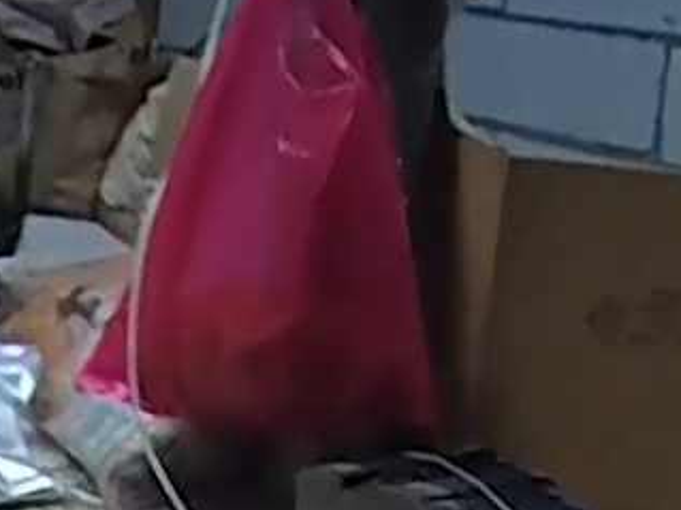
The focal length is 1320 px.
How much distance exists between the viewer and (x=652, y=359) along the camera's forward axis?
0.863 m

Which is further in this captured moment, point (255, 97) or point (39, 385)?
point (39, 385)

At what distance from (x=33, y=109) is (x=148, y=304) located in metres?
2.172

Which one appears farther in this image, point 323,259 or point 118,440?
point 118,440

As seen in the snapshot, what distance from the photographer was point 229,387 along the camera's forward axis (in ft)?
2.652

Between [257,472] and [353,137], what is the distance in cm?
25.3

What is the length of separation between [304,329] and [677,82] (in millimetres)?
1524

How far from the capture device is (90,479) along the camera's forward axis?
88.1 cm

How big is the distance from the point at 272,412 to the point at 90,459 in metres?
0.143

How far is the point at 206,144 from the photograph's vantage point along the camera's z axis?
795 mm

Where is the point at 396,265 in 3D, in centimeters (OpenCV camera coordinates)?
(3.3, 0.6, 79.0)

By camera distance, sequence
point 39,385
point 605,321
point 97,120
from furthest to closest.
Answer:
point 97,120
point 39,385
point 605,321

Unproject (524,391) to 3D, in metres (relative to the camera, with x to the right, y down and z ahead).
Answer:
(0.129, 0.096, 0.920)

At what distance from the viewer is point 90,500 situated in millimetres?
861

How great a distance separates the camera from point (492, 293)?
0.883 metres

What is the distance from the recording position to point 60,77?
2.853 metres

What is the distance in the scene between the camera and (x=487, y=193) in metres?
0.843

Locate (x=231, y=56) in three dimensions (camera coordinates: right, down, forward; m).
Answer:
(-0.065, -0.120, 0.804)

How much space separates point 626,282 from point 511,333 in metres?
0.099

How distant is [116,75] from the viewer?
285.9 cm

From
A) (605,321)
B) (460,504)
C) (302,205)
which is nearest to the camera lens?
(460,504)

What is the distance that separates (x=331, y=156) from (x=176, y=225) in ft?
0.356

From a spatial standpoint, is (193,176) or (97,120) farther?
(97,120)
